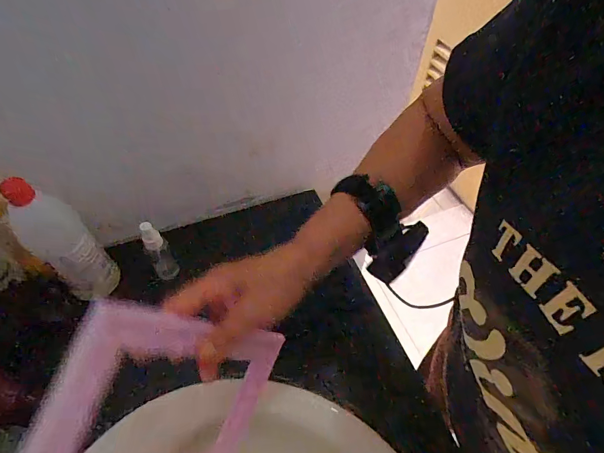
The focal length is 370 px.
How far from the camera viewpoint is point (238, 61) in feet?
1.308

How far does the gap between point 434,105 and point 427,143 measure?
0.037 meters

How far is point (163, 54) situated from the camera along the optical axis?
374 mm

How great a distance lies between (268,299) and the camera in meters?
0.326

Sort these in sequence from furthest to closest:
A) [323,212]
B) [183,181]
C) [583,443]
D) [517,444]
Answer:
[183,181], [323,212], [517,444], [583,443]

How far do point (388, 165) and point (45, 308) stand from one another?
42.1 centimetres

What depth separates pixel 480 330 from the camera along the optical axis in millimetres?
219

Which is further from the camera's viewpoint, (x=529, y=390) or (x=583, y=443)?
(x=529, y=390)

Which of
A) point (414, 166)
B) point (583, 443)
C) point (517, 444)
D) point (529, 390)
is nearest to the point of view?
point (583, 443)

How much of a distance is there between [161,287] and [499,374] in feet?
1.449

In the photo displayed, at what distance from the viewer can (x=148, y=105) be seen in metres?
0.427

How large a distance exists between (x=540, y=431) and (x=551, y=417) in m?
0.014

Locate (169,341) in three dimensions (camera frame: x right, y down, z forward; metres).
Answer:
(-0.103, 0.090, 0.287)

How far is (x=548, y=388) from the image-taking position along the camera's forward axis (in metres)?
0.179

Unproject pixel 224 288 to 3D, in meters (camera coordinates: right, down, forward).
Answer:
(-0.066, 0.053, 0.315)

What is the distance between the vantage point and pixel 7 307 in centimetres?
40.3

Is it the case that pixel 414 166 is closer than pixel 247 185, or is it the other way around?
pixel 414 166

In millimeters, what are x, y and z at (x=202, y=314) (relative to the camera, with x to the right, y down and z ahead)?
(-82, 73, 304)

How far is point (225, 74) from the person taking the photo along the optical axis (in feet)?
1.362

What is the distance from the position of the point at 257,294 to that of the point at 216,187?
306mm

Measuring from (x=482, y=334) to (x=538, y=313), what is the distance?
0.044m

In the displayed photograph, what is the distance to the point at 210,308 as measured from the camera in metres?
0.308

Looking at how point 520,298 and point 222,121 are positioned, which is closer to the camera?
point 520,298
